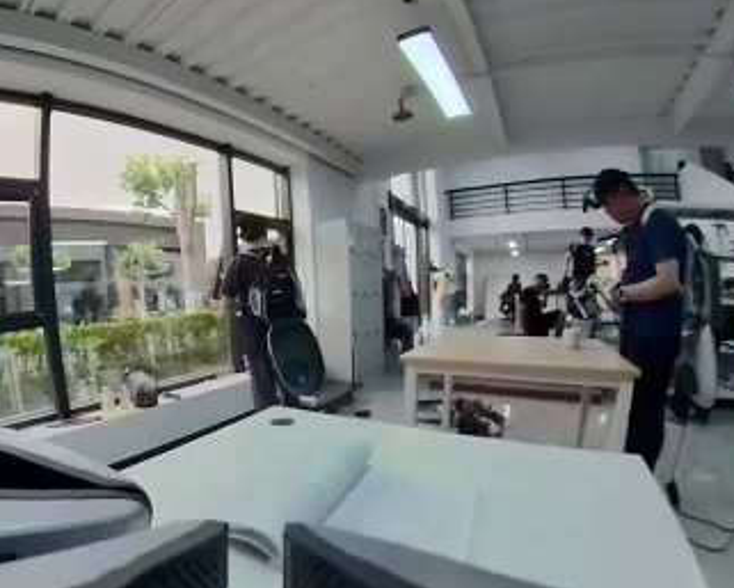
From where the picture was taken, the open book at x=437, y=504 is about 435 mm away.
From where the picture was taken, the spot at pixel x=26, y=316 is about 1389 mm away.
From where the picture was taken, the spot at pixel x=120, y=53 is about 1696 mm away.
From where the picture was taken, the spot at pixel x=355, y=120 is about 3660 mm away.
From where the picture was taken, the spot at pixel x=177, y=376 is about 2480 mm away.
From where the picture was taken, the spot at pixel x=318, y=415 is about 790 mm away.
